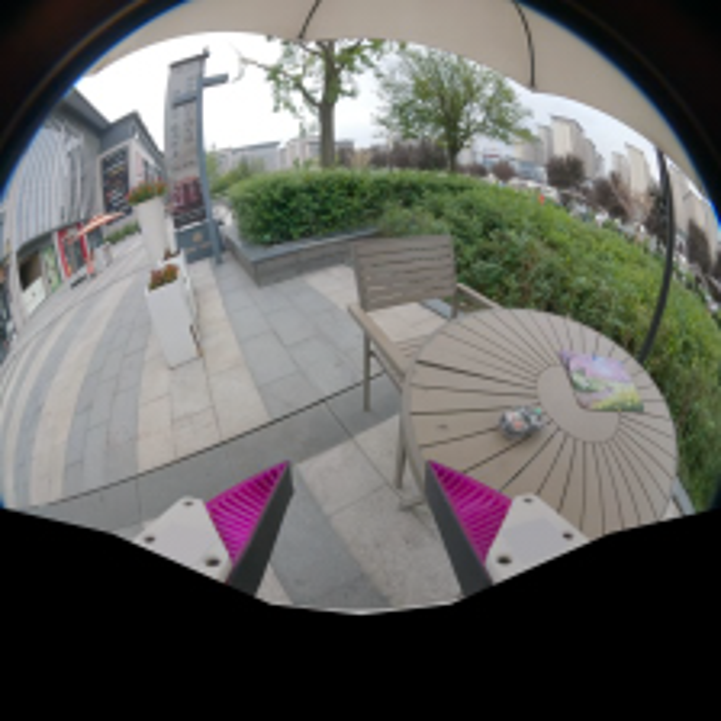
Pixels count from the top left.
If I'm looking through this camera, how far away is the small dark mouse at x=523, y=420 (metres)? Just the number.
0.443
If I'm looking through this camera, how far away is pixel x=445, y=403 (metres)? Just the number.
0.525
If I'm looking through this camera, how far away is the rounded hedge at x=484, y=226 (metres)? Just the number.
2.592
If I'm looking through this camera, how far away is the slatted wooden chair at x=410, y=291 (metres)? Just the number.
1.224
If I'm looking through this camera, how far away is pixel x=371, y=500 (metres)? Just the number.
1.194
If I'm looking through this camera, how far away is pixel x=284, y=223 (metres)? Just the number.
3.106
